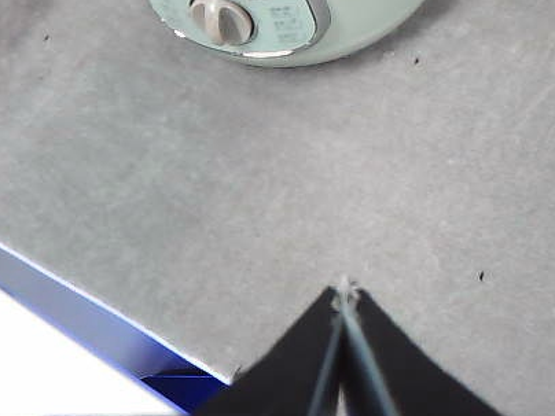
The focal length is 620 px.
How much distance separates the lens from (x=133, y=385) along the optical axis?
1.321ft

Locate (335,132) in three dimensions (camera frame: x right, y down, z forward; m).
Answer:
(0.041, -0.054, 0.435)

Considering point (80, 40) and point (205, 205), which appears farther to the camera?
point (80, 40)

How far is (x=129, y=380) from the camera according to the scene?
402 millimetres

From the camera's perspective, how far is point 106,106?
1.594 feet

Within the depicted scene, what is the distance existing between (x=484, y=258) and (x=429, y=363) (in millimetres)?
304

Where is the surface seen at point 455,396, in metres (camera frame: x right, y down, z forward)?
(0.025, 0.026, 0.085)

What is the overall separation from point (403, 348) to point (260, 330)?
0.999ft

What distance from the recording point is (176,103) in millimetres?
473

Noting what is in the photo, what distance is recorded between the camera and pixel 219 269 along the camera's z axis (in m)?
0.419

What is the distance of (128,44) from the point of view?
0.503 metres

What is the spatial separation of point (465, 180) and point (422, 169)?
2.9 cm

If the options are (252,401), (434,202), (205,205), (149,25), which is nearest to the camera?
(252,401)

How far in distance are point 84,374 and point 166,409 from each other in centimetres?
6.1

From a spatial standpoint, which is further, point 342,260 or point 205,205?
point 205,205

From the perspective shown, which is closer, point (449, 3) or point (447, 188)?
point (447, 188)

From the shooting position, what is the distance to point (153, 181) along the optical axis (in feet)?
1.489

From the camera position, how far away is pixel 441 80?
1.409 feet

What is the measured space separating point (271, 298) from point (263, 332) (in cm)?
2.2

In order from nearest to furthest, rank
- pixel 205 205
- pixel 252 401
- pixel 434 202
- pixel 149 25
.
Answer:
pixel 252 401 → pixel 434 202 → pixel 205 205 → pixel 149 25

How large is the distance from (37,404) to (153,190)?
15.3cm

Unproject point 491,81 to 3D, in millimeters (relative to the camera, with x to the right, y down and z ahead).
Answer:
(150, -89, 420)

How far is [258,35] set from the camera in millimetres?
389
